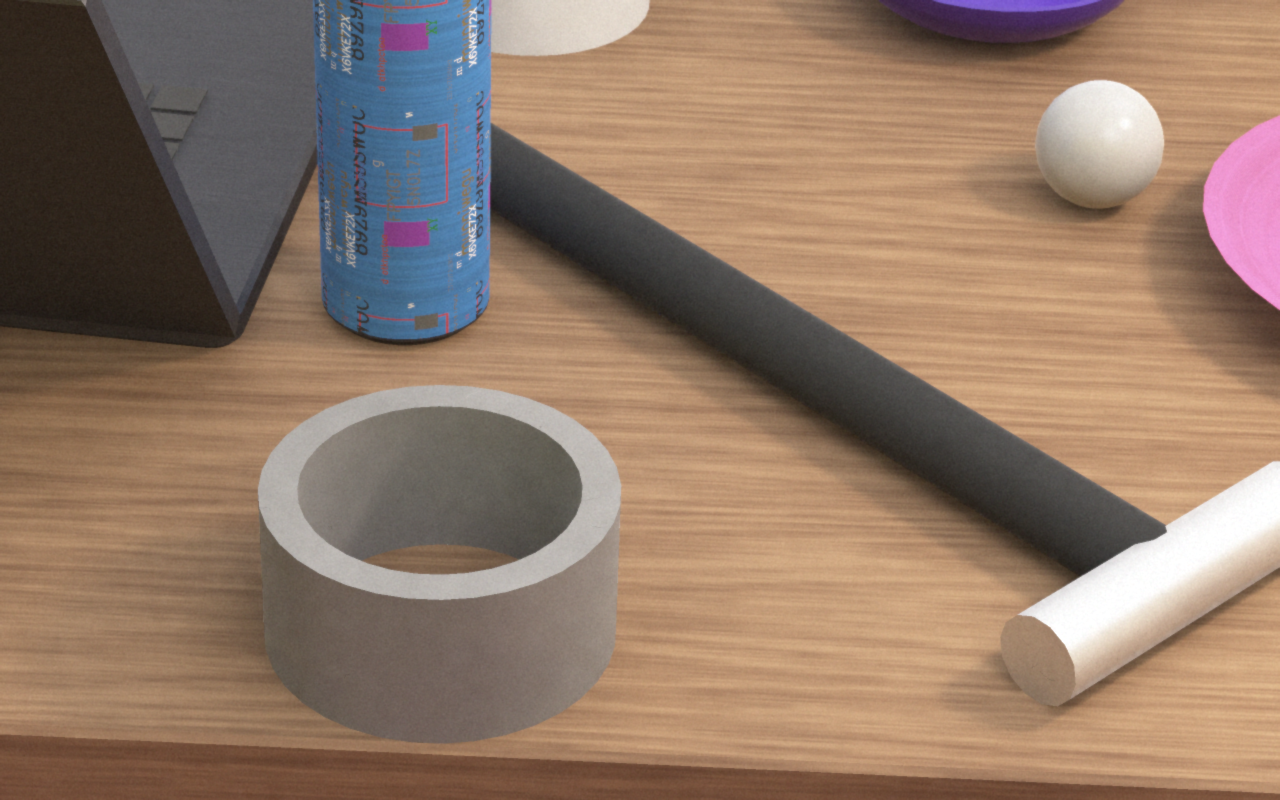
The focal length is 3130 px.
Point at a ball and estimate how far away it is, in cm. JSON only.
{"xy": [1099, 144], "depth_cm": 103.2}
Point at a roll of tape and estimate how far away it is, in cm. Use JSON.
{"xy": [433, 626], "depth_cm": 80.1}
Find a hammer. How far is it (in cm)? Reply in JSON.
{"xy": [925, 436], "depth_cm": 91.1}
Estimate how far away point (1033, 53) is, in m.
1.15
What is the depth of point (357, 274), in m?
0.96
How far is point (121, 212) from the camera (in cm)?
88.4
